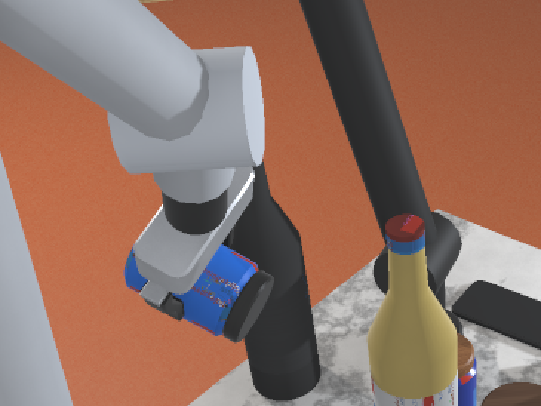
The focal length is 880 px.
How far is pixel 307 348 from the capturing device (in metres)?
0.92

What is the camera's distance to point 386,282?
2.901 feet

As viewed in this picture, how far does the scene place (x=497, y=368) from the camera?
93.0 centimetres

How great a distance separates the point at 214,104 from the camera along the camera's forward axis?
50.8 centimetres

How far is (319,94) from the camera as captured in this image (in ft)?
9.43

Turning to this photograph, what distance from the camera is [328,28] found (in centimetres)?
76.8

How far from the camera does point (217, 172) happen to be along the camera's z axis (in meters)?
0.57

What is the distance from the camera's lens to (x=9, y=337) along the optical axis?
372 millimetres
